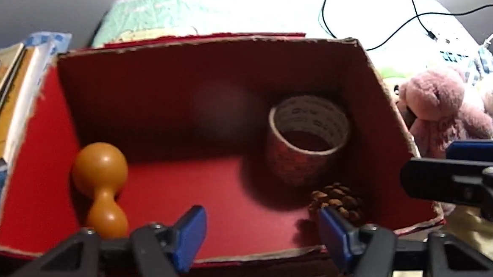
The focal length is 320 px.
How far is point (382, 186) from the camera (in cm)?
25.0
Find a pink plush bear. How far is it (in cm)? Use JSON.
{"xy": [446, 117], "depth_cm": 27.6}
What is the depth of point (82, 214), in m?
0.272
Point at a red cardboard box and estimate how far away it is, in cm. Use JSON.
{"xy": [185, 109], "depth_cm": 31.0}
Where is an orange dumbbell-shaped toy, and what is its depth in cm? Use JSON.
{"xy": [100, 165], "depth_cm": 25.8}
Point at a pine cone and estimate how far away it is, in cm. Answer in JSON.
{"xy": [338, 195], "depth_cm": 26.6}
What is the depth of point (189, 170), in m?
0.322
